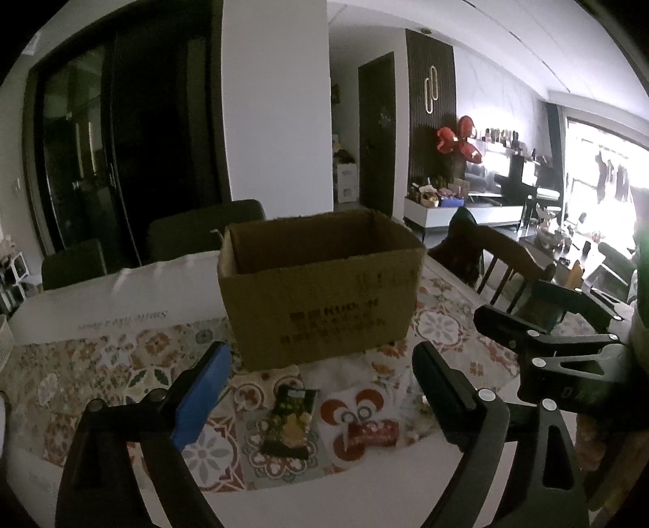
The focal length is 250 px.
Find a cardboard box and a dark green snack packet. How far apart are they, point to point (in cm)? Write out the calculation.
Cardboard box: at (312, 288), depth ≈ 25.1 cm
Dark green snack packet: at (289, 420), depth ≈ 23.5 cm
Gap across the image ≈ 14.5 cm
Depth gap = 25.1 - 23.5 = 1.6 cm
Straight-line distance = sqrt(gap across the image^2 + depth gap^2) = sqrt(14.5^2 + 1.6^2) = 14.6 cm
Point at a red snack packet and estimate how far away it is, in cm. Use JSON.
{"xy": [381, 433], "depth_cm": 21.2}
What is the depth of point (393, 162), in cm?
255.2
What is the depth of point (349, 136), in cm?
333.8
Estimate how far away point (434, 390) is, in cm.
8.3
